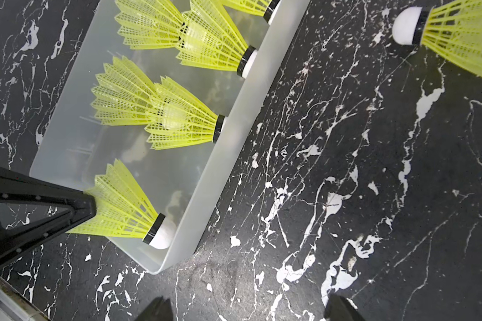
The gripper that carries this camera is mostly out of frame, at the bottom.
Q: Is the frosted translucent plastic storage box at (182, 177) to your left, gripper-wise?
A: yes
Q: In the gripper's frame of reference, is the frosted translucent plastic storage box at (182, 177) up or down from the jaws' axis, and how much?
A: down by 3.0 cm
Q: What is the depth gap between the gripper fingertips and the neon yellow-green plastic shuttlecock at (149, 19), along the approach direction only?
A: approx. 19.2 cm
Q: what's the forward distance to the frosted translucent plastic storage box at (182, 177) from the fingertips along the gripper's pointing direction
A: approx. 16.2 cm
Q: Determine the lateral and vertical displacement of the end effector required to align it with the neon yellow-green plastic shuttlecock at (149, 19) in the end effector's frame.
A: left by 9.4 cm, up by 10.8 cm
